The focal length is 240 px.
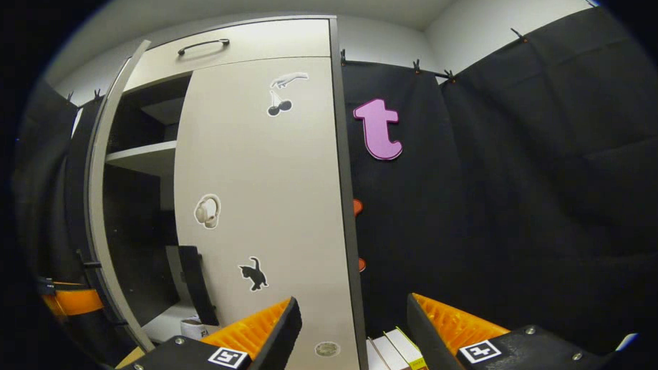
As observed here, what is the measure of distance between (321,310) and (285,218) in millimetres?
168

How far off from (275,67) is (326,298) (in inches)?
16.84

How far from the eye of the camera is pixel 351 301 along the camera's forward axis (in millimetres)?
302

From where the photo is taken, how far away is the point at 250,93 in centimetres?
32.4

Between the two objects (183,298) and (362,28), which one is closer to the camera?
(183,298)

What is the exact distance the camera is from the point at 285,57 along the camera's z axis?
34.6 cm

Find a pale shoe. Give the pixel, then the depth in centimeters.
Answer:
(195, 327), 30.7 centimeters

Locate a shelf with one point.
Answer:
(142,157)

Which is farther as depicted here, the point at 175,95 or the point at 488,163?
the point at 488,163

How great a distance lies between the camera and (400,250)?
28.96 inches

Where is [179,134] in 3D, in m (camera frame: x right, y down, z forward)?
(-0.244, -0.094, 0.304)

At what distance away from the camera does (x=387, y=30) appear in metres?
1.580

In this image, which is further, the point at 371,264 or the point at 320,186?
the point at 371,264

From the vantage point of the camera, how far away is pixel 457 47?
1.243 m

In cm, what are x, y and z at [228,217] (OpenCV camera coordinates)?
(-14.2, 5.1, 29.6)

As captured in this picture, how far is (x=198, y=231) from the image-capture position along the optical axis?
0.287 metres

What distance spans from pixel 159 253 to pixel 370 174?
2.483 feet

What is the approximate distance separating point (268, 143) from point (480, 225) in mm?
827

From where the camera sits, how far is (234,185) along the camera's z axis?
0.303 metres
